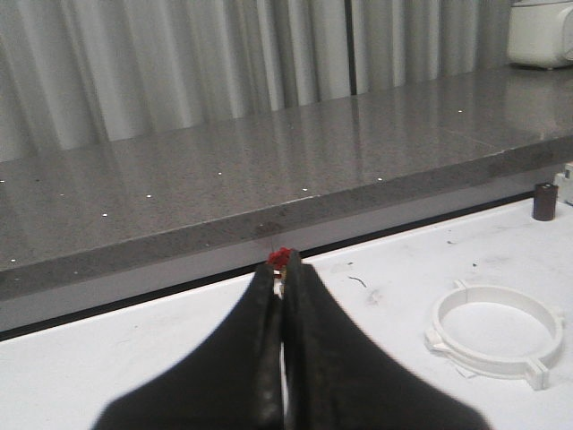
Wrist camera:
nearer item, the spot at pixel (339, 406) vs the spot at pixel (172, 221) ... The spot at pixel (339, 406)
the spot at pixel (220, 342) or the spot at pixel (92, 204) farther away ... The spot at pixel (92, 204)
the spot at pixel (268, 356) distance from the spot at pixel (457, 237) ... 61.9 cm
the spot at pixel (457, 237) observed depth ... 64.4 cm
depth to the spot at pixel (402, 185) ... 64.3 cm
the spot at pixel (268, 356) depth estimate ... 7.9 cm
